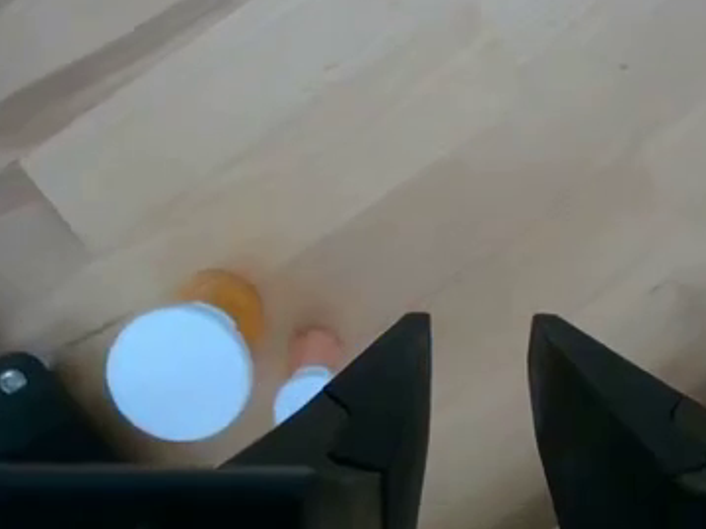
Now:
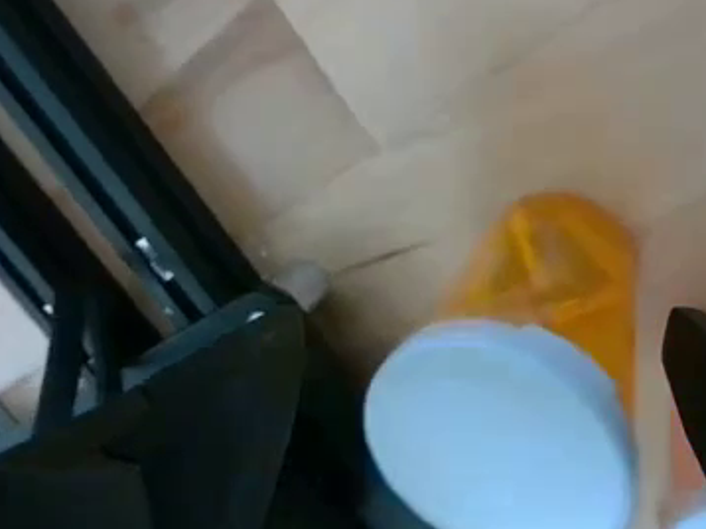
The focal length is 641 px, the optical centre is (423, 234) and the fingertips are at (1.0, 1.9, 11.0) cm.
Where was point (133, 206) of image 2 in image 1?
out of view
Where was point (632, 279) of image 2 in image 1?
[258, 310]
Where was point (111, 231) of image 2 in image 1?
out of view
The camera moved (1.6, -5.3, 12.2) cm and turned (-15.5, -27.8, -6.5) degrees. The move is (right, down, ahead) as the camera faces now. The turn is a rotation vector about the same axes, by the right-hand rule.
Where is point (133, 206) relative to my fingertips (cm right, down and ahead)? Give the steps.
Match in image 1: out of view, so can't triangulate
Estimated depth ≈ 17.6 cm
Right of the camera = (x - centre x) · depth / focal length = (133 - 423) · 17.6 / 641 = -8.0 cm
Down from the camera = (y - centre y) · depth / focal length = (206 - 234) · 17.6 / 641 = -0.8 cm
From the fingertips = (right, down, depth) - fingertips = (-8.0, -0.8, 17.6) - (1.0, 1.9, 11.0) = (-9.0, -2.7, 6.6) cm
Between the fingers? no
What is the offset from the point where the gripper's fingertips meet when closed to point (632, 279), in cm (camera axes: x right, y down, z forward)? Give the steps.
Match in image 1: (258, 310)
Lens distortion: small
With the camera's turn undone = (258, 310) rotated by (15.5, 27.8, 6.5) degrees = (579, 131)
Shift in y = 131 - 279 = -148 px
Pixels from centre = 131 - 234 = -103 px
Depth = (focal length · move down - pixels from centre · move ahead) / shift = (641 · (-5.3) - (-103) · 12.2) / (-148) = (-3397.3 - (-1256.6)) / (-148) = -2140.7 / (-148) = 14.5 cm
Right of the camera = (x - centre x) · depth / focal length = (632 - 423) · 14.5 / 641 = 4.7 cm
Down from the camera = (y - centre y) · depth / focal length = (279 - 234) · 14.5 / 641 = 1.0 cm
From the fingertips = (right, down, depth) - fingertips = (4.7, 1.0, 14.5) - (1.0, 1.9, 11.0) = (3.7, -0.9, 3.5) cm
Between the fingers? no
